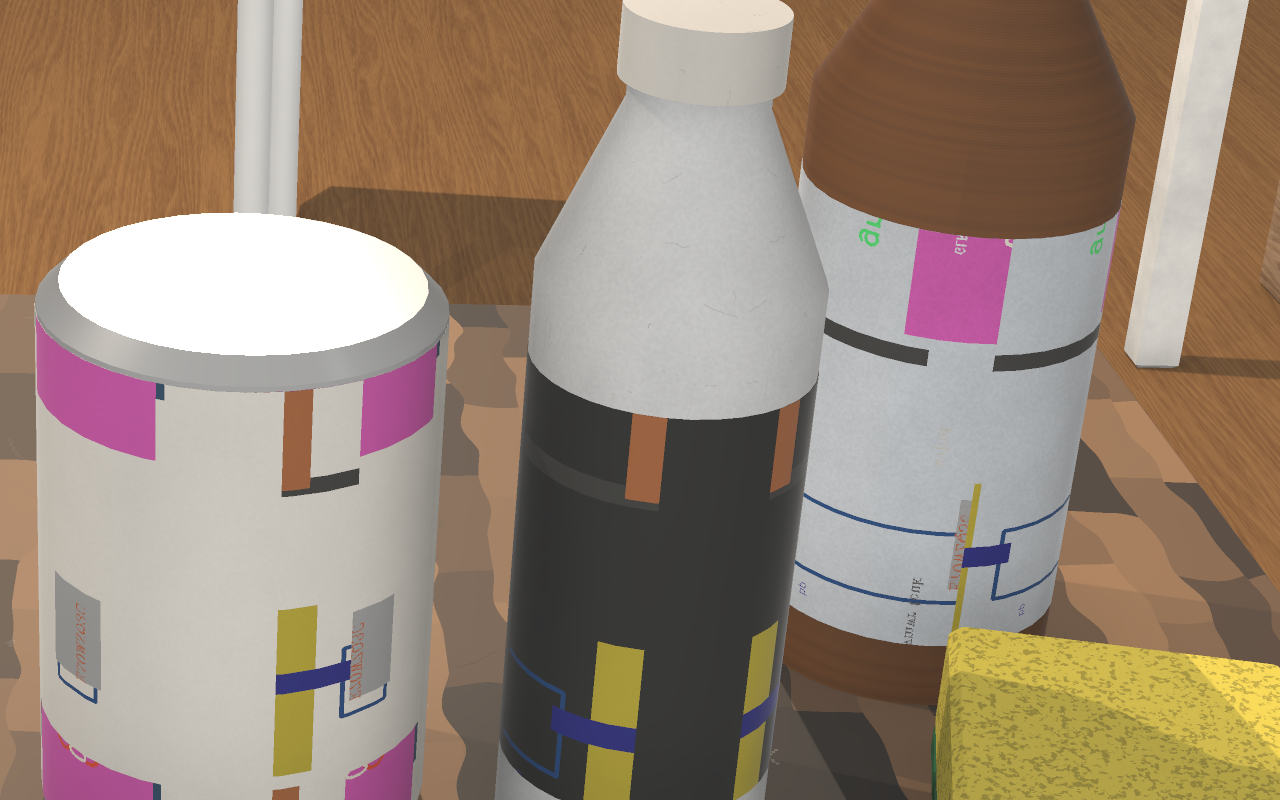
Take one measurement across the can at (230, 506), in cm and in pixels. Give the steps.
Real span ≈ 7.2 cm
Edge pixels: (37, 506), (438, 506)
Apparent span = 438 − 37 = 401 px
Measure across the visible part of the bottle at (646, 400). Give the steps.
Real span ≈ 5.3 cm
Edge pixels: (524, 391), (813, 413)
Apparent span = √((813 − 524)² + (413 − 391)²) = 290 px
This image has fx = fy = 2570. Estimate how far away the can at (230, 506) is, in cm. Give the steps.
Depth = focal length × real span / apparent span = 2570 × 7.2 / 401 = 46.1 cm
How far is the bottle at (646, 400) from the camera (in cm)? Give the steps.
Depth = focal length × real span / apparent span = 2570 × 5.3 / 290 = 47.0 cm
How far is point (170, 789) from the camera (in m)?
0.466
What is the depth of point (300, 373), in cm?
43.5
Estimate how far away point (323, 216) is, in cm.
254.8
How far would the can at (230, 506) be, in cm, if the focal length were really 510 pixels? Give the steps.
Depth = focal length × real span / apparent span = 510 × 7.2 / 401 = 9.2 cm
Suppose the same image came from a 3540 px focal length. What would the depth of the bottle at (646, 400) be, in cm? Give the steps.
Depth = focal length × real span / apparent span = 3540 × 5.3 / 290 = 64.7 cm
